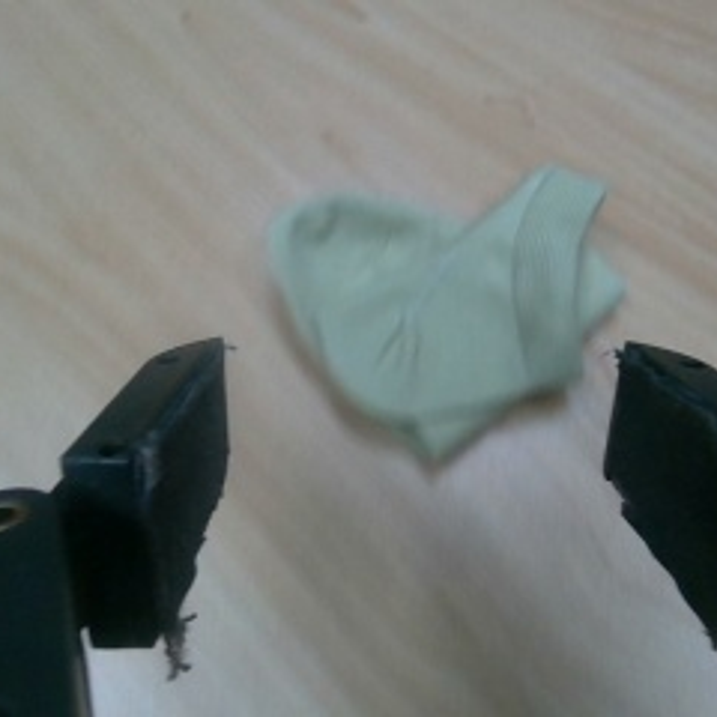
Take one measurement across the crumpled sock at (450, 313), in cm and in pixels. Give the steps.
Actual size ~ 9.5 cm
Endpoints: (309, 343), (619, 278)
Apparent size = sqrt((619 - 309)**2 + (343 - 278)**2) = 317 px
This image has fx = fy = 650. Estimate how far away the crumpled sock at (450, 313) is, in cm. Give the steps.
Depth = focal length * actual size / apparent size = 650 * 9.5 / 317 = 19.5 cm
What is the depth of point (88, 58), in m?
0.26
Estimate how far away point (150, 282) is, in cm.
21.1
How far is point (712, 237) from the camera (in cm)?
21.2
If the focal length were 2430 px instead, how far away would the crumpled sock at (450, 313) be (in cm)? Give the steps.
Depth = focal length * actual size / apparent size = 2430 * 9.5 / 317 = 72.8 cm
